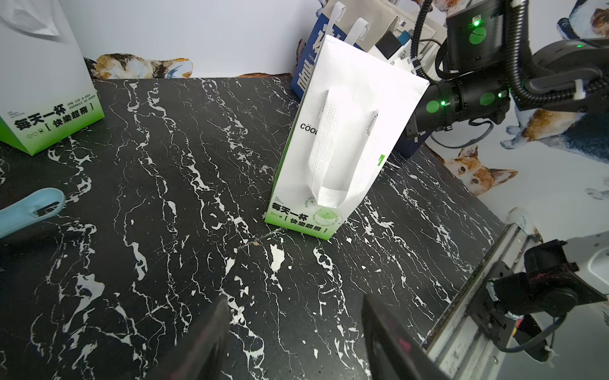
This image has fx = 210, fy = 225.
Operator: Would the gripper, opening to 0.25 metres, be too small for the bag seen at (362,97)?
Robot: no
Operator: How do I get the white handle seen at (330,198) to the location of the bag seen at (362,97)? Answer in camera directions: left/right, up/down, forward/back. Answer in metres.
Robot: right 0.023 metres, up 0.100 metres and back 0.058 metres
